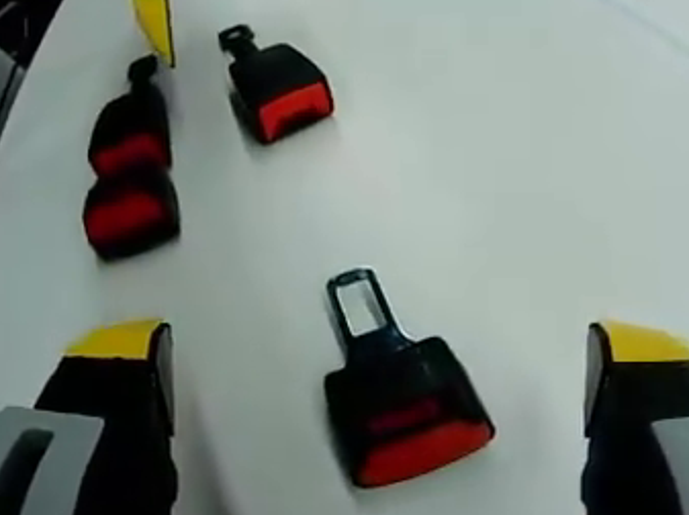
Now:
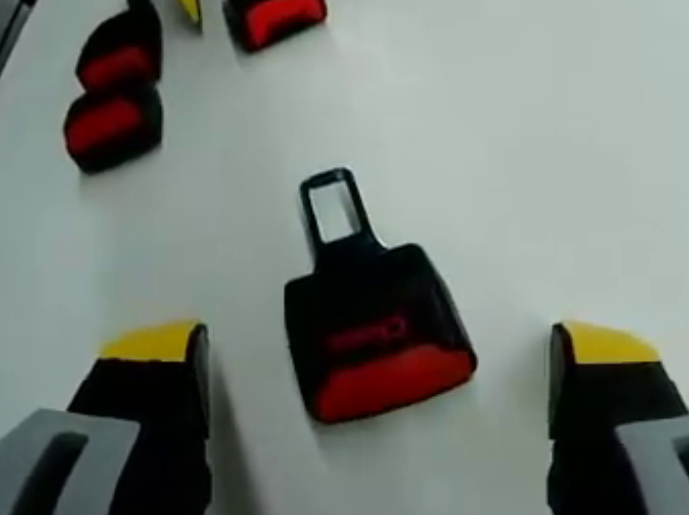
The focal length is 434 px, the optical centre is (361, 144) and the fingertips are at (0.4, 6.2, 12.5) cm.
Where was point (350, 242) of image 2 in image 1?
[377, 335]
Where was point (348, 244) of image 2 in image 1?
[375, 337]
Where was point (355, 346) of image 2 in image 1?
[392, 427]
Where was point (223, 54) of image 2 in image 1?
[233, 143]
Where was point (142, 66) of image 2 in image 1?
[153, 153]
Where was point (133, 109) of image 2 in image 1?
[153, 202]
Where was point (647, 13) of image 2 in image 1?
[629, 97]
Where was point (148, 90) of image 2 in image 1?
[161, 179]
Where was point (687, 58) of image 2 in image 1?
[668, 140]
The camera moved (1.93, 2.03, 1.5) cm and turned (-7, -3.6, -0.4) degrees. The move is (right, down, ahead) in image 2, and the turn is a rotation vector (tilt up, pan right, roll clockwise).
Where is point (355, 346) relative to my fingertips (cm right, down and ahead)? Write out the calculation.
In image 1: (392, 427)
Lens distortion: too large to triangulate
Depth by eye ~ 10.2 cm
Right of the camera ~ -0.1 cm
Down from the camera ~ 5.1 cm
From the fingertips = (right, down, depth) - fingertips = (-0.1, 5.1, 10.2) - (0.4, 6.2, 12.5) = (-0.5, -1.1, -2.3) cm
Is that point where the fingertips would close? maybe
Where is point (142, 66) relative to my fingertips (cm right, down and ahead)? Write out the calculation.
In image 1: (153, 153)
Lens distortion: too large to triangulate
Depth by eye ~ 21.9 cm
Right of the camera ~ -12.3 cm
Down from the camera ~ -4.4 cm
From the fingertips = (right, down, depth) - fingertips = (-12.3, -4.4, 21.9) - (0.4, 6.2, 12.5) = (-12.7, -10.6, 9.4) cm
Is that point where the fingertips would close? no
